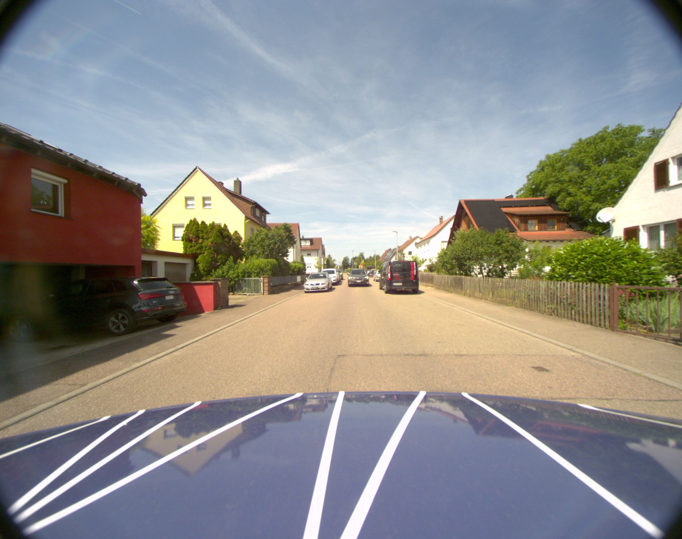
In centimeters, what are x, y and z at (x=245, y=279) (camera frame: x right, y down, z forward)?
(-631, 47, 1554)

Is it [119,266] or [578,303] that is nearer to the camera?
[578,303]

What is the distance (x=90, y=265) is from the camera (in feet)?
25.2

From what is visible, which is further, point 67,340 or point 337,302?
point 337,302

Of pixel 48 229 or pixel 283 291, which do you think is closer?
pixel 48 229

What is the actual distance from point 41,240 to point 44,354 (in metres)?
3.04

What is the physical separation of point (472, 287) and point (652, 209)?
864 cm

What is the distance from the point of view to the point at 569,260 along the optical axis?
686cm

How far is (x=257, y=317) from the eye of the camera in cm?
895

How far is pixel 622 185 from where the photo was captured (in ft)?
70.8

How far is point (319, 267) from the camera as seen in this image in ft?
174

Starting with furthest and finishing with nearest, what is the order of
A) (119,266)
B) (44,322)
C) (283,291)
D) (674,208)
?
(283,291)
(674,208)
(119,266)
(44,322)

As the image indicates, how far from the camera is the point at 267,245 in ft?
56.9

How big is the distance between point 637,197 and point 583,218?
1795 centimetres

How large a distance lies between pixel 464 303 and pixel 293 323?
7538mm

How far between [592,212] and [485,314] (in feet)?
84.5

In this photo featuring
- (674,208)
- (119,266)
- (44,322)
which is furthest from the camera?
(674,208)

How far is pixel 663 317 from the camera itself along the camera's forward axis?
5233mm

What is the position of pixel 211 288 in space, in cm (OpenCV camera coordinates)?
(-511, 64, 936)

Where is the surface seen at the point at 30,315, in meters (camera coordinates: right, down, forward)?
(-8.56, 1.18, 6.57)

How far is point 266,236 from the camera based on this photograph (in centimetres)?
1725

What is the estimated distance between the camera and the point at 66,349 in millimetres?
6680

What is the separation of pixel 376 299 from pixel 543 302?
7158mm
